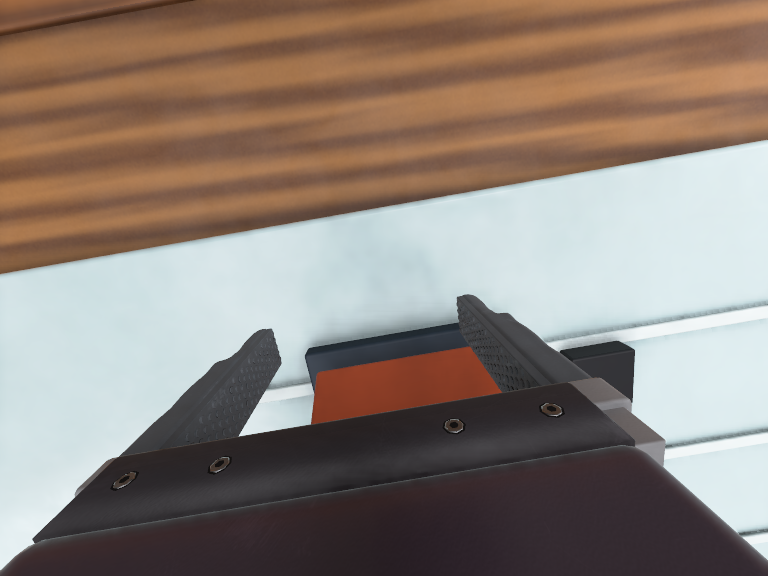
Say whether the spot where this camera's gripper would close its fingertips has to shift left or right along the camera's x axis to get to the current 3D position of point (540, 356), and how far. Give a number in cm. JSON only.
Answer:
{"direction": "right", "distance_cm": 6.3}

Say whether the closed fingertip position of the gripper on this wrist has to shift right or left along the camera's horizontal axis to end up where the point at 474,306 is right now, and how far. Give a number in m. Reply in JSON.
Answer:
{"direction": "right", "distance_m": 0.057}

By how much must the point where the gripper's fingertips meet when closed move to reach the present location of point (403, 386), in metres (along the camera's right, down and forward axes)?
(0.023, 0.039, 0.014)

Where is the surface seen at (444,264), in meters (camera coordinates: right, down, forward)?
(0.047, -0.018, 0.237)

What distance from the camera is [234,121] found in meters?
0.232

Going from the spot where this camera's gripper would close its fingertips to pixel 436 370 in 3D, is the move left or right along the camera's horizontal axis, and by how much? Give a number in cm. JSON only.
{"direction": "right", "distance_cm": 4.5}

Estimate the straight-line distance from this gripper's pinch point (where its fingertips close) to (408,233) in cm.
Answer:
8.7

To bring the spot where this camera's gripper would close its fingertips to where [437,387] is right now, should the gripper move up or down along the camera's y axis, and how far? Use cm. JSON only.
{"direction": "down", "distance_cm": 3.8}

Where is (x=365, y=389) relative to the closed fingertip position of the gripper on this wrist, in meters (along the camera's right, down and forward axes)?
(-0.002, 0.041, 0.017)

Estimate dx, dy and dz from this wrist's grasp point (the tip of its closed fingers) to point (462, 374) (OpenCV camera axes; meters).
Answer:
(0.062, 0.031, 0.015)

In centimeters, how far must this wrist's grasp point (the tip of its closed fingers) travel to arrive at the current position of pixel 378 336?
6.5

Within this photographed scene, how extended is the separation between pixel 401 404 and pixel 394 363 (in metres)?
0.033

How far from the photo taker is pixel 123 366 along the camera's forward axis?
0.250 meters

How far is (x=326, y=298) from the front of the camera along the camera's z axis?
0.241m

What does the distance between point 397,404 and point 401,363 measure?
32mm

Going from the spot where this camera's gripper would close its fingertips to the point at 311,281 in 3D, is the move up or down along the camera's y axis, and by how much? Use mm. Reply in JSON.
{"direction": "up", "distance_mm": 31}

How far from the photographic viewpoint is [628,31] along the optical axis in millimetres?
226

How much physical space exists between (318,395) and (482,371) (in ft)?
0.360

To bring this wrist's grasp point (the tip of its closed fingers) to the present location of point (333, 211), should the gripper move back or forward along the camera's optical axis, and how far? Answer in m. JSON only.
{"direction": "forward", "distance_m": 0.068}

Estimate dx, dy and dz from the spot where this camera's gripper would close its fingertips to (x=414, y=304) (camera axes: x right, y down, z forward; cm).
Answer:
(3.5, -1.2, 6.1)
